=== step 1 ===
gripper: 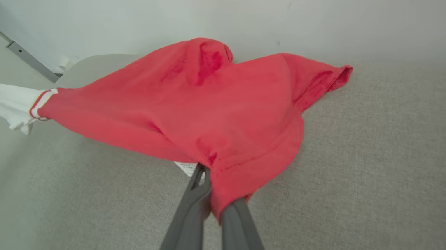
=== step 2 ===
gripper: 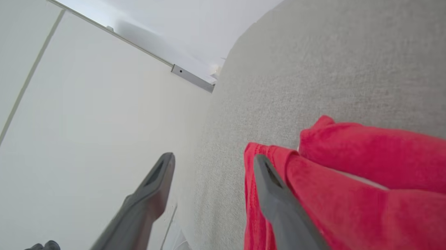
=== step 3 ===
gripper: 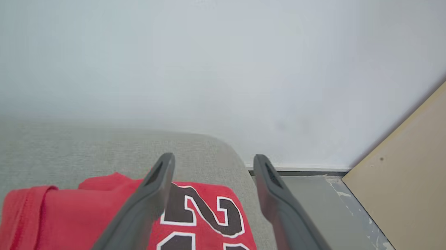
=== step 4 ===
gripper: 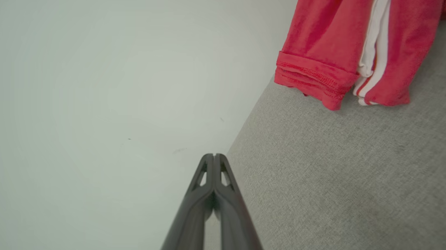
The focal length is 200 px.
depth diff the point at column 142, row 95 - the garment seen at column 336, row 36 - 10.9 inches
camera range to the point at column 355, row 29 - 6.3 inches
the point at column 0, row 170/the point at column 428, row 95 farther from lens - The point at column 0, row 170
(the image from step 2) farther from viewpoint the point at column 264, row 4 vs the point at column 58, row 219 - The point at column 58, row 219
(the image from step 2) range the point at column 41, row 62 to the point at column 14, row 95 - 6.3 inches
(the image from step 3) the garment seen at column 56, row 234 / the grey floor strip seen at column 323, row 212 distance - 41.9 inches
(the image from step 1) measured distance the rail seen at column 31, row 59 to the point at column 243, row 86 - 49.5 inches
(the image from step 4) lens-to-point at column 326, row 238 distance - 6.4 inches
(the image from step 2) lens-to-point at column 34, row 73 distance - 28.8 inches
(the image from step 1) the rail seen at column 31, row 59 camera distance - 38.4 inches
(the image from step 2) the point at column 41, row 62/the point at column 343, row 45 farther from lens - The point at column 41, row 62
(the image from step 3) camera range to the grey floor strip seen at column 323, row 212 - 37.8 inches
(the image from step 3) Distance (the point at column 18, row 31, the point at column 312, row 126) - 32.0 inches
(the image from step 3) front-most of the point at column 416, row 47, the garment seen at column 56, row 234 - The garment seen at column 56, row 234
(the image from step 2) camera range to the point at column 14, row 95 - 27.4 inches
